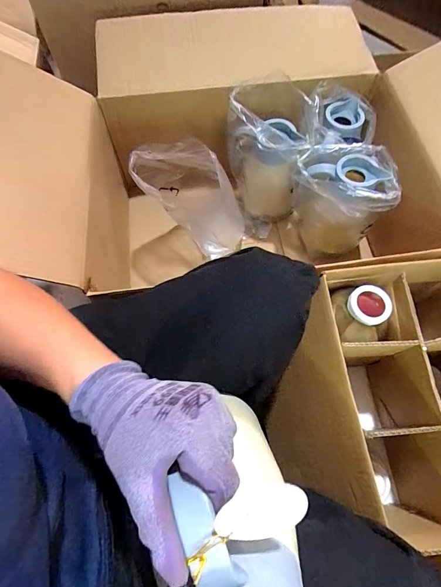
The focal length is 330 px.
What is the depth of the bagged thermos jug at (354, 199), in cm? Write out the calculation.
Endpoints: (344, 143), (343, 253)
Actual span ≈ 25.1 cm
Apparent span = √((344 - 343)² + (253 - 143)²) = 110 px
Distance = focal length · actual span / apparent span = 330 · 25.1 / 110 = 75.3 cm
